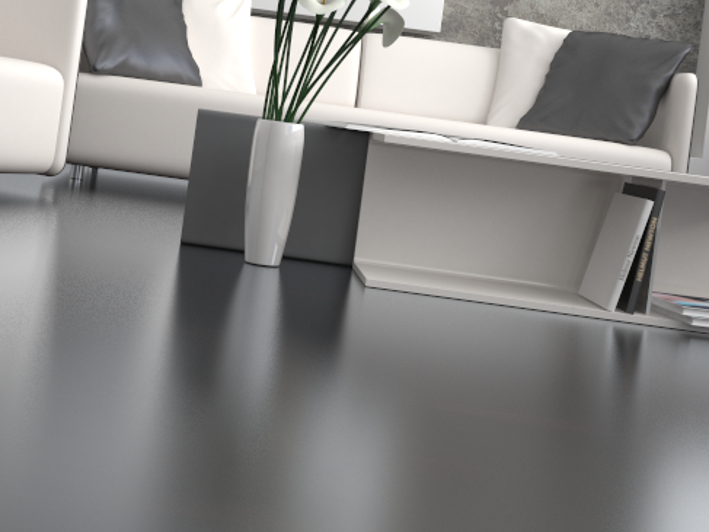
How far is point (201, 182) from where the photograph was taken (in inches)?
116

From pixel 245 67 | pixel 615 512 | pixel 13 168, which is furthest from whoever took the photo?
pixel 245 67

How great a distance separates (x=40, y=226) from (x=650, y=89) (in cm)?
256

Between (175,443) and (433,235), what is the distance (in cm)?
176

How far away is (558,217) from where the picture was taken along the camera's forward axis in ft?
9.82

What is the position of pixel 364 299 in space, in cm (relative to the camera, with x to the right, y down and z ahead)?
(2, 6, 249)

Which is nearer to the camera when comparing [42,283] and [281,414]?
[281,414]

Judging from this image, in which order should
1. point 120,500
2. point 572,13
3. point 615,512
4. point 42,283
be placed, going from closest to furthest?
point 120,500 < point 615,512 < point 42,283 < point 572,13

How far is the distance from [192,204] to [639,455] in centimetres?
161

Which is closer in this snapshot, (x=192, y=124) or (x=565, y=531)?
(x=565, y=531)

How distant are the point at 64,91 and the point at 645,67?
2.17 m

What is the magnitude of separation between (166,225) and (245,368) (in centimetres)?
172

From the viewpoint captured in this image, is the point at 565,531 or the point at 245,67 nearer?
the point at 565,531

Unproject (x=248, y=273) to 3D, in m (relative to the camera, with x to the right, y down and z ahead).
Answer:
(-0.22, 0.01, 2.62)

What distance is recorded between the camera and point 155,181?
4.96m

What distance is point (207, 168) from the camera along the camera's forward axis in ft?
9.67

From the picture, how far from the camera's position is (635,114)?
465cm

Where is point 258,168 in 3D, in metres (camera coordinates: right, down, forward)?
(-0.21, -0.21, 2.74)

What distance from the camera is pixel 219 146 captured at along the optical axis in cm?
294

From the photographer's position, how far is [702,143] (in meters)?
7.02

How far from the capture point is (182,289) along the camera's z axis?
7.44 feet

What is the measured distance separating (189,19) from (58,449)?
389 cm

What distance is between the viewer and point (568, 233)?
3.00 meters
